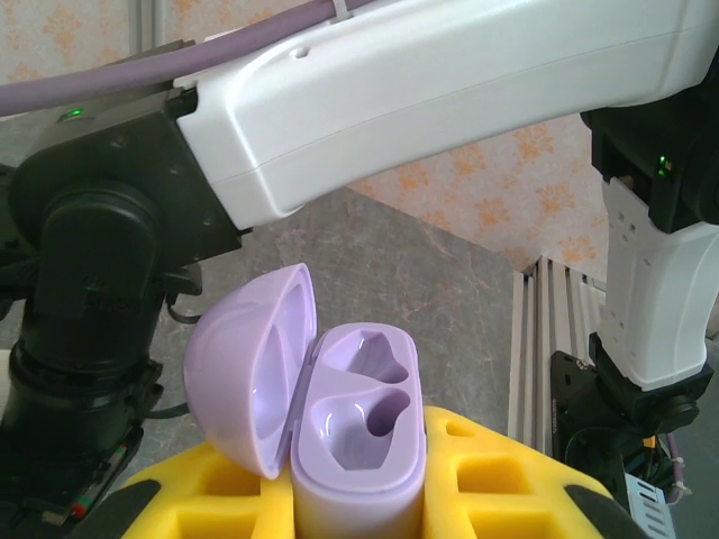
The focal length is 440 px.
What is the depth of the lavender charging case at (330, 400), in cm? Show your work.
Real size ≈ 3.7 cm
Opposite edges: (188, 403), (420, 399)
Size in the image = √((420 − 188)² + (403 − 399)²) = 232 px
Depth = focal length × real size / size in the image = 440 × 3.7 / 232 = 7.0 cm
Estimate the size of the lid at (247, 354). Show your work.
Real size ≈ 3.1 cm
Opposite edges: (225, 453), (266, 274)
Size in the image = √((266 − 225)² + (453 − 274)²) = 184 px
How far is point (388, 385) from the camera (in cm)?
7.7
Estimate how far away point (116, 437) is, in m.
0.23
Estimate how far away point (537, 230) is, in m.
0.69
